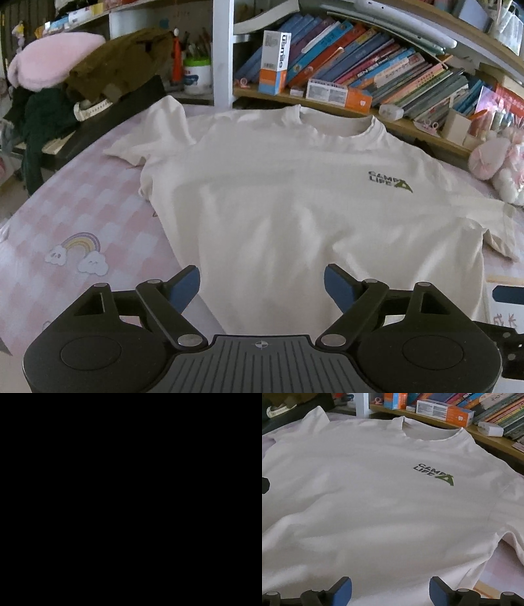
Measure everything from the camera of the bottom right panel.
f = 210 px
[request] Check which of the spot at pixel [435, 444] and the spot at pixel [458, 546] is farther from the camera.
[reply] spot at pixel [435, 444]
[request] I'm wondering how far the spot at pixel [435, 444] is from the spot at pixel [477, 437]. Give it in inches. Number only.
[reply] 4
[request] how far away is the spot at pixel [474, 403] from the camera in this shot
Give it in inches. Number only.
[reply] 19
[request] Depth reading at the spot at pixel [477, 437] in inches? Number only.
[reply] 18
